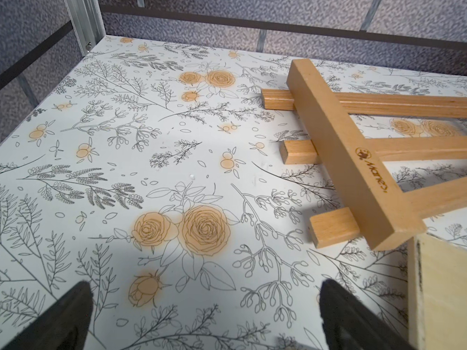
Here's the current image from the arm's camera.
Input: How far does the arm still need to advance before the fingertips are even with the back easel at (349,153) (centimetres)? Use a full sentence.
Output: Only counting the approach direction, the back easel at (349,153) is forward of the fingertip plane by 9.3 cm.
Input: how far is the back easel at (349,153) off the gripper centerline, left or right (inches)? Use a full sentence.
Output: I need to move sideways to line up with the back easel at (349,153), and the move is 4.2 in to the right.
